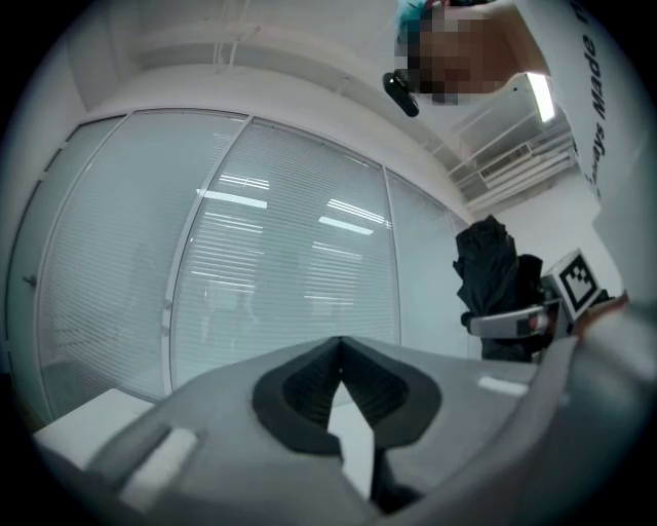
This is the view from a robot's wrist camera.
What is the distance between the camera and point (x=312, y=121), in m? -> 1.191m
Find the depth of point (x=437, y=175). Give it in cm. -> 226.8cm
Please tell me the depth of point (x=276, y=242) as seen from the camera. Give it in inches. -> 27.5in
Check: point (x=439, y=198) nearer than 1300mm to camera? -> No
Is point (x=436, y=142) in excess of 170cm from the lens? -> Yes
